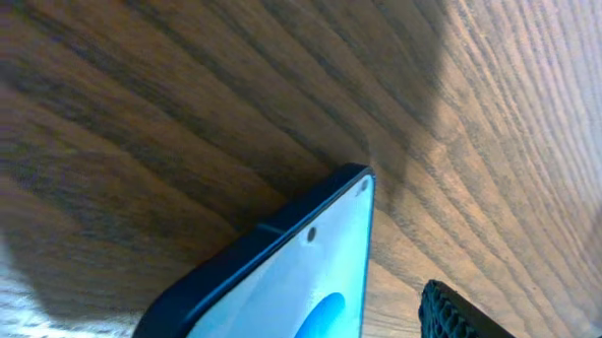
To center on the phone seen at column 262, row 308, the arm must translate left.
